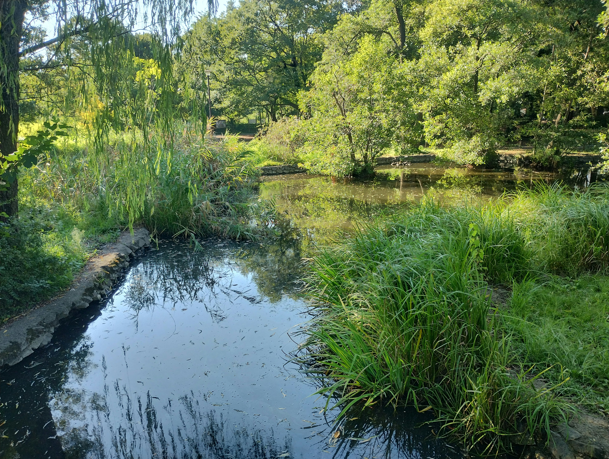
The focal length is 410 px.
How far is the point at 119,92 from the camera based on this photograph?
9.84ft

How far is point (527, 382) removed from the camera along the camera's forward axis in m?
2.50

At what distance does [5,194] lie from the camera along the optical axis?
13.6 ft

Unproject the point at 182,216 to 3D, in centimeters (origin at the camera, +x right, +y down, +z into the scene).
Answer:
(-211, -23, 711)

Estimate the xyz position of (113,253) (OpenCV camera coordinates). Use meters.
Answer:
(-2.64, 0.34, 5.69)

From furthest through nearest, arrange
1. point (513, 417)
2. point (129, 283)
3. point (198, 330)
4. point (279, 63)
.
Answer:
point (279, 63)
point (129, 283)
point (198, 330)
point (513, 417)

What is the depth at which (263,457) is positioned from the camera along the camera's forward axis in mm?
2510

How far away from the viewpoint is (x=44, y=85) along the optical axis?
135 inches

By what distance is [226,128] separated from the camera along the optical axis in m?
11.3

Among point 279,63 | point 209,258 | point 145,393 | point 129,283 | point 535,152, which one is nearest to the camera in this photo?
point 145,393

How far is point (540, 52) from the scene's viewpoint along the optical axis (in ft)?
55.4

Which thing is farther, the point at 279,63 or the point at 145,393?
the point at 279,63

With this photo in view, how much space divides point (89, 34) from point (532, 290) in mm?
4214

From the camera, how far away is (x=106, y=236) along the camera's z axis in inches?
243

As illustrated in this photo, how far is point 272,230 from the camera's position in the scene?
7473 mm

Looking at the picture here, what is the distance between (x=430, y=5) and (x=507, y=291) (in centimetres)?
1468

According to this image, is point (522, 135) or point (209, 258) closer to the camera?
point (209, 258)

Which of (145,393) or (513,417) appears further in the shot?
(145,393)

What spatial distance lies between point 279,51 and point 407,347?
81.8 feet

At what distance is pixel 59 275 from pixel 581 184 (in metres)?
12.4

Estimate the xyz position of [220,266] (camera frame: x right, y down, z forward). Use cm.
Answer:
(-124, 54, 605)

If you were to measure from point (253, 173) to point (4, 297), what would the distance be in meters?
5.28

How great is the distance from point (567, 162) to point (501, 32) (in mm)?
5167
